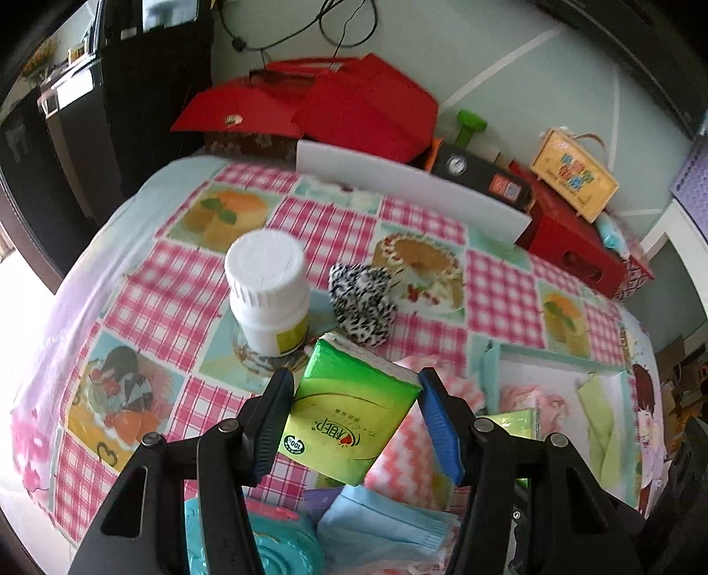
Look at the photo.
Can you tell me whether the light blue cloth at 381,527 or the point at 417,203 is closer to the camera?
The light blue cloth at 381,527
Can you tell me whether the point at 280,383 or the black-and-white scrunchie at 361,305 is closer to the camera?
The point at 280,383
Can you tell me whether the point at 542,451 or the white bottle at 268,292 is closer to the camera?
The point at 542,451
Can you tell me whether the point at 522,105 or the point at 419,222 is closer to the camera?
The point at 419,222
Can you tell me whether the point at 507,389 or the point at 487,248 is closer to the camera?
The point at 507,389
